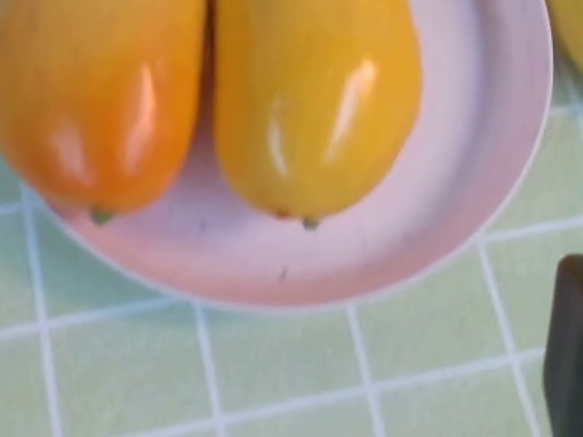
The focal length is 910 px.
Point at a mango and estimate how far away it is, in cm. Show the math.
Location: (314, 35)
Edge pixels: (213, 45), (418, 47)
Span in pixels = sqrt((418 - 213)^2 + (47 - 45)^2) = 205 px
Real span ≈ 6.1 cm
Depth = focal length * real span / span in pixels = 910 * 6.1 / 205 = 27.1 cm
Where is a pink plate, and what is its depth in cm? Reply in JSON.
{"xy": [198, 244], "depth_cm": 29.5}
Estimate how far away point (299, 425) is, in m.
0.281
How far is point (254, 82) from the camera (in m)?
0.259
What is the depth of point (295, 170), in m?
0.254
